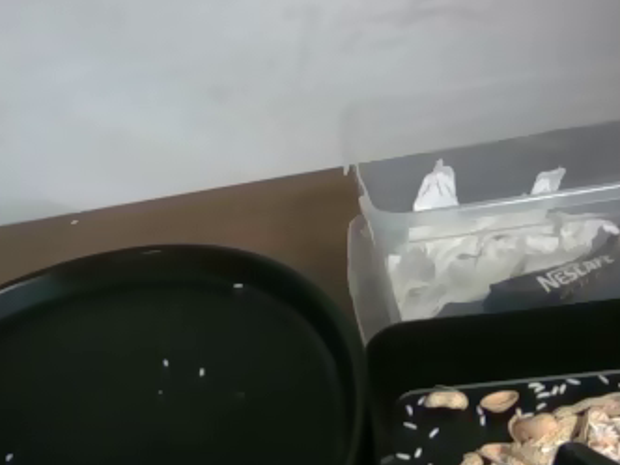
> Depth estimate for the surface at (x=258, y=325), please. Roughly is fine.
40 cm.
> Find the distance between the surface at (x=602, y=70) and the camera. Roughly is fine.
59 cm.
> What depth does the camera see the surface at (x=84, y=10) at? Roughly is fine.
54 cm.
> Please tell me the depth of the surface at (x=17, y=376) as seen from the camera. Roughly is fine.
40 cm.
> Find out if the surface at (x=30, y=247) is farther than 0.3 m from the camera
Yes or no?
Yes.
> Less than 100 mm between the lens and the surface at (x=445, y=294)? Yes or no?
No.
